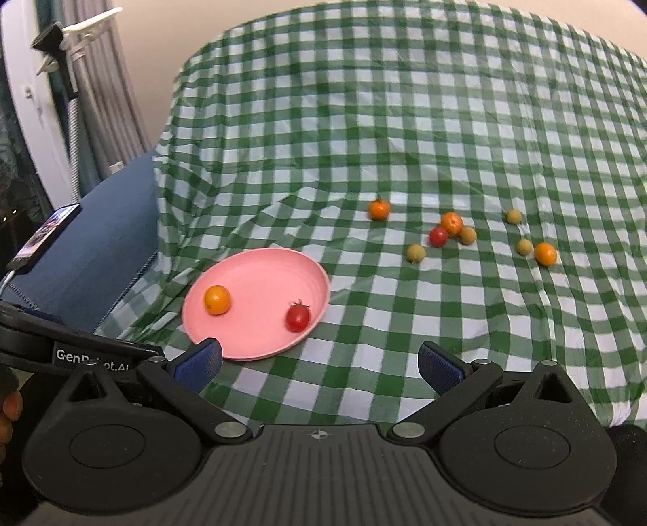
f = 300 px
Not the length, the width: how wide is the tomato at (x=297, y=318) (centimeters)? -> 3.0
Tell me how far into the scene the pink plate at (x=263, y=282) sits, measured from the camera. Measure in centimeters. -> 43.1
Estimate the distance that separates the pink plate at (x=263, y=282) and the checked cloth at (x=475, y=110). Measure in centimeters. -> 54.8
